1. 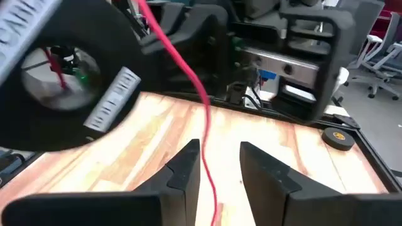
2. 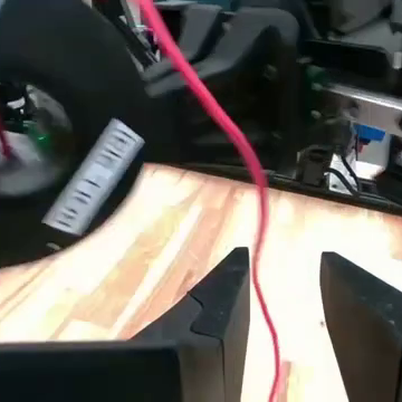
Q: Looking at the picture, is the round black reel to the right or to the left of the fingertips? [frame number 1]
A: left
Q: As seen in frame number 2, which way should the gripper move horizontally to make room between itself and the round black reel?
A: right
